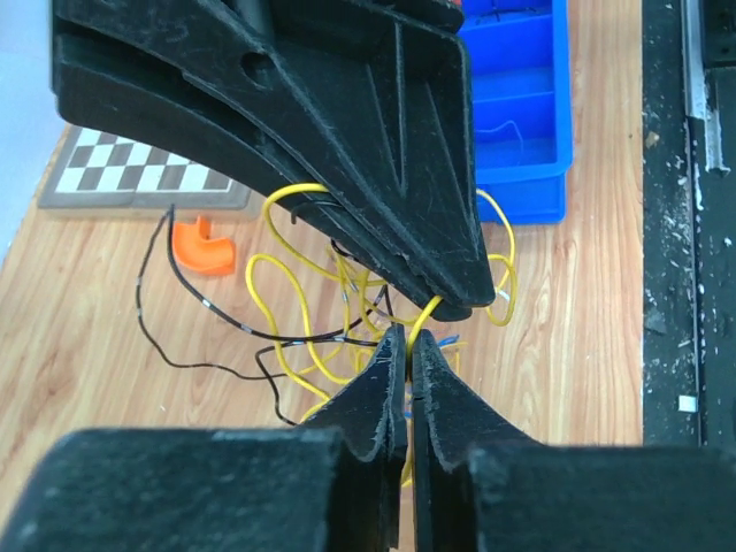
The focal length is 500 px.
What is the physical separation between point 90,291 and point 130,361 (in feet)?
0.36

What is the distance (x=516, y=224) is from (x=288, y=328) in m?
0.23

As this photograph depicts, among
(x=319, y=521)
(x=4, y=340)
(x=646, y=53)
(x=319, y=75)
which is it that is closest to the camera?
(x=319, y=521)

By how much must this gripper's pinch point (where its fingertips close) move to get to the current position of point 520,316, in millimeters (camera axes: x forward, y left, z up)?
(243, -111, -14)

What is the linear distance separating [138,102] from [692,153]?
0.43 meters

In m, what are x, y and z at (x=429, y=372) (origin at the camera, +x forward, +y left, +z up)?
(0.105, -0.013, -0.020)

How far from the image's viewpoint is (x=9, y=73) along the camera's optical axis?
0.63 metres

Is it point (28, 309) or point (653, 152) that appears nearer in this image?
point (653, 152)

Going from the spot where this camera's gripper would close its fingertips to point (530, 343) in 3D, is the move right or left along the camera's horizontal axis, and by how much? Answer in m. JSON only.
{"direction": "right", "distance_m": 0.116}

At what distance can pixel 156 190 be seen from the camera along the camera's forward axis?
55.4 centimetres

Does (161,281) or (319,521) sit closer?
(319,521)

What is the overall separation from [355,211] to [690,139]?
1.314 ft

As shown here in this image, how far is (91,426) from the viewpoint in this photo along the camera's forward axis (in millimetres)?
499

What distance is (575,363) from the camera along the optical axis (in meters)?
0.36

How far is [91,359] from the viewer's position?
0.53 meters

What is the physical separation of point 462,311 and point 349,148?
0.05 m

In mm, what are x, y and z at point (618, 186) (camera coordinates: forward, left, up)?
(402, -212, 75)

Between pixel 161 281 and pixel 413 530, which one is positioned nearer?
pixel 413 530

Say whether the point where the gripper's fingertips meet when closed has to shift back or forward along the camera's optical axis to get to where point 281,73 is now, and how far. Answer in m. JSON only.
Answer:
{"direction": "back", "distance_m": 0.035}

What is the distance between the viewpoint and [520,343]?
38.4 centimetres

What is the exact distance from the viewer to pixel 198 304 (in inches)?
20.01

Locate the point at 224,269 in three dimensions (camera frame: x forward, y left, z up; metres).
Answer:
(0.502, 0.139, 0.006)

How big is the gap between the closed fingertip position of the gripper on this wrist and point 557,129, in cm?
26.4

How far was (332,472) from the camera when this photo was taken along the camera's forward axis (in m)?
0.03

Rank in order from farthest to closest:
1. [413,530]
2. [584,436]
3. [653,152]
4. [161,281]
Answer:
1. [161,281]
2. [653,152]
3. [584,436]
4. [413,530]

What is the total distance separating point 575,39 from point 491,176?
23.2 centimetres

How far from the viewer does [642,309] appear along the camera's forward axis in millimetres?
360
